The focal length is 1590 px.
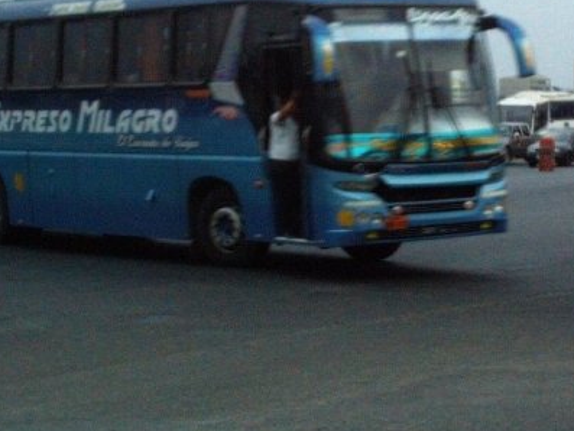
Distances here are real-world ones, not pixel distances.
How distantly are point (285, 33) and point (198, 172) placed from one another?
2.31m

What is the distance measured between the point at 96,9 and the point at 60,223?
296 cm

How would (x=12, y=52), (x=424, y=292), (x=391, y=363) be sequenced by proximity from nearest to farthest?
1. (x=391, y=363)
2. (x=424, y=292)
3. (x=12, y=52)

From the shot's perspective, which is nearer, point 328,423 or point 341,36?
point 328,423

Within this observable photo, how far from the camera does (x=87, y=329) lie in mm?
14303

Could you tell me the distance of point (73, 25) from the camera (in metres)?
21.2

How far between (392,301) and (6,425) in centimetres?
688

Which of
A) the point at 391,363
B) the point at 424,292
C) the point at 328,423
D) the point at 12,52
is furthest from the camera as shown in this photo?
the point at 12,52

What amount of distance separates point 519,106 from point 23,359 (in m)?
60.3

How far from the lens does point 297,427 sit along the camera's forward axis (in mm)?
9493

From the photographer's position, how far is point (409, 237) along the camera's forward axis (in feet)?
57.4

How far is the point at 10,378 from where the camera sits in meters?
11.6

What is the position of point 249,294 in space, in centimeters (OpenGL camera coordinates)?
(-40, -83, -1677)

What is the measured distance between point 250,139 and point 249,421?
8884mm

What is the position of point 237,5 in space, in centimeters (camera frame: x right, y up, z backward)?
(-57, 244, -1850)

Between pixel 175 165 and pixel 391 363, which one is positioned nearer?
pixel 391 363

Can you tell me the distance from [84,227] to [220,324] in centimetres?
701

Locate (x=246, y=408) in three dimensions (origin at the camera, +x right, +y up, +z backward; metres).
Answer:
(-0.26, -1.24, -10.20)

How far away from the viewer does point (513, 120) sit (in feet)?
233

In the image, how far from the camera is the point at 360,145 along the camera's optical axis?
56.5 feet

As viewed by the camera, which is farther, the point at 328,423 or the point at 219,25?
the point at 219,25

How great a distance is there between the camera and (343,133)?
17.2 metres

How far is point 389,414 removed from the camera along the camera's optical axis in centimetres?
985
